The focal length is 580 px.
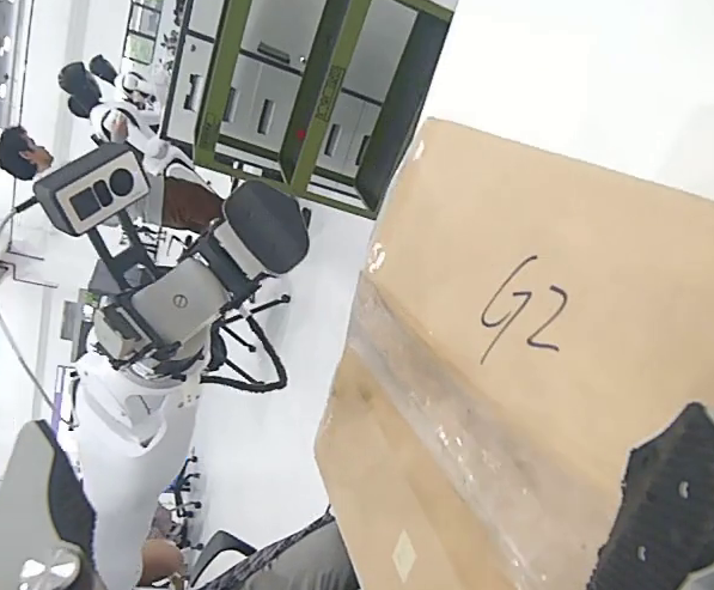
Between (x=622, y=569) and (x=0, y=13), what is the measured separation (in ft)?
24.09

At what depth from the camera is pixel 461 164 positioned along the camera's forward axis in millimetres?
280

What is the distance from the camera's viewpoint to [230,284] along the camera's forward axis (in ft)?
1.24

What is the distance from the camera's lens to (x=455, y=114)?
0.64 m

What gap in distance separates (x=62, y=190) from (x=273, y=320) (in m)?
3.23

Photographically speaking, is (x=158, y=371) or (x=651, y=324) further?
(x=158, y=371)

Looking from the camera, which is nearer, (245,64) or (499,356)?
(499,356)

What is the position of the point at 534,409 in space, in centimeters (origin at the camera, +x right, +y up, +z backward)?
(6.1, -3.9, -19.1)

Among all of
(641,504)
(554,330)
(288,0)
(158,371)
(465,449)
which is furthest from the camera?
(288,0)

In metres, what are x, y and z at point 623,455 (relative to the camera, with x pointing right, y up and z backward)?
(0.075, -0.044, -0.152)

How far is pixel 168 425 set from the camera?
1.583 ft

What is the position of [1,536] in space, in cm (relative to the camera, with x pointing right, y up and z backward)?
(-5.7, -3.8, -8.5)

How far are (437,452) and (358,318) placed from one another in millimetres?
126

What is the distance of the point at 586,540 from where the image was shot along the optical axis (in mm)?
154

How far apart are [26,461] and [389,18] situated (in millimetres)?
1915

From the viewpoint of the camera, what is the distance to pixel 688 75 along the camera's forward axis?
371mm

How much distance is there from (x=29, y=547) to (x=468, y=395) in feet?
0.57

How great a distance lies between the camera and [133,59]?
19.219ft

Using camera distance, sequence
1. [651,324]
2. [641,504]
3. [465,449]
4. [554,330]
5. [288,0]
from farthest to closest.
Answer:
[288,0], [465,449], [554,330], [651,324], [641,504]

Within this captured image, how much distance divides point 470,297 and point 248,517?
10.677 feet

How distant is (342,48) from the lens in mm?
1750

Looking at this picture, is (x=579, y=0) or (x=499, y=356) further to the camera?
(x=579, y=0)

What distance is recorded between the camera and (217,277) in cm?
37.8
